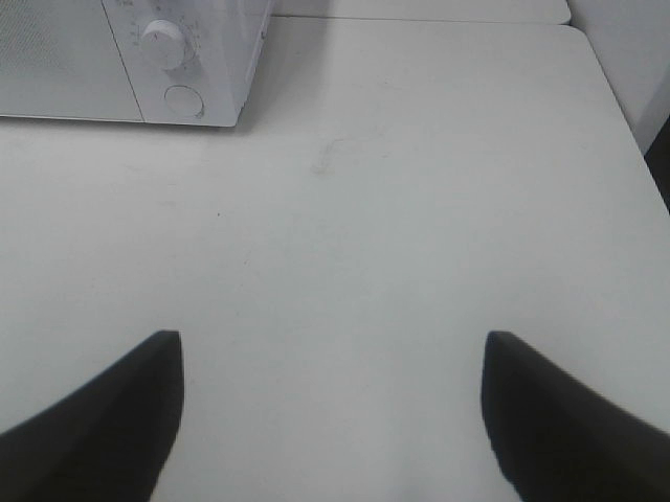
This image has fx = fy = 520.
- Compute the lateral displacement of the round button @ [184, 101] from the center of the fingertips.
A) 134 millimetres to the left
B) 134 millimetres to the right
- A)
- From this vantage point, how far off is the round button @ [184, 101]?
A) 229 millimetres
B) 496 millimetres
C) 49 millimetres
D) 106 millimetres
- B)
